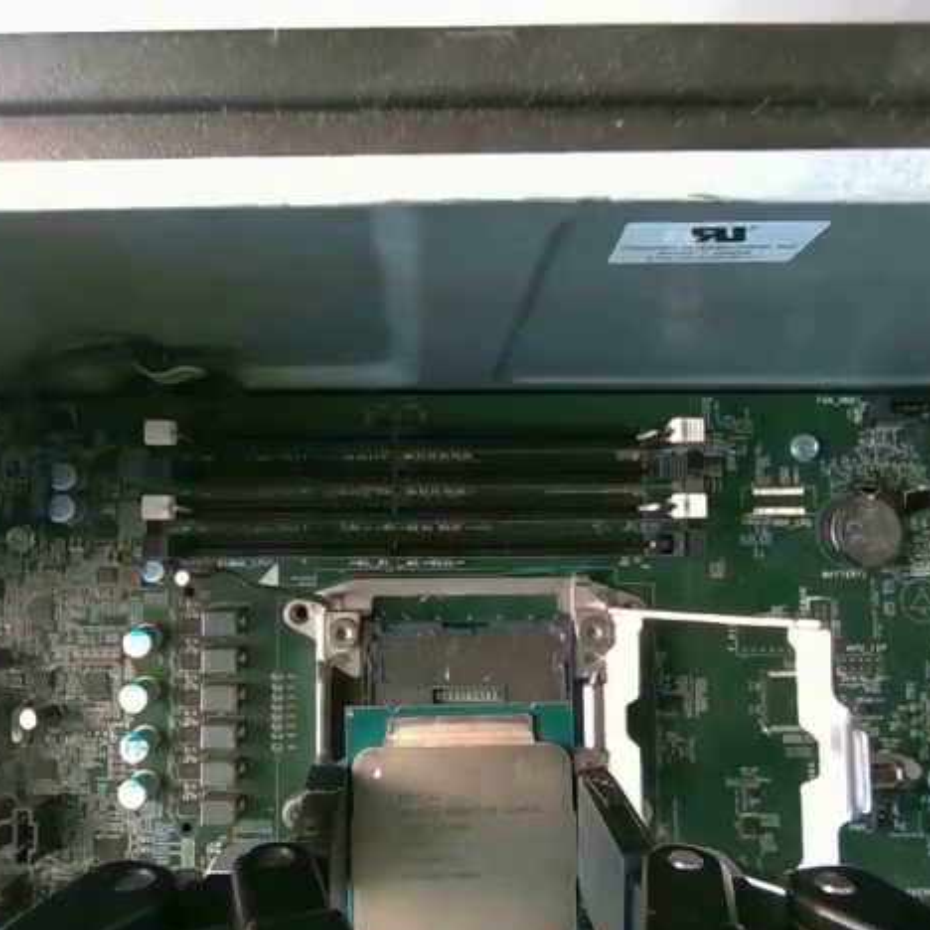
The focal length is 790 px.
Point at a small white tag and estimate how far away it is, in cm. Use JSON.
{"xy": [648, 243], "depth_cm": 12.3}
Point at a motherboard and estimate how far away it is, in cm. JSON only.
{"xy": [175, 581], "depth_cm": 22.5}
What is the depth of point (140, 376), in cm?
21.5
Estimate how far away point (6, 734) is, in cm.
22.2
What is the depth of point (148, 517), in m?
0.21
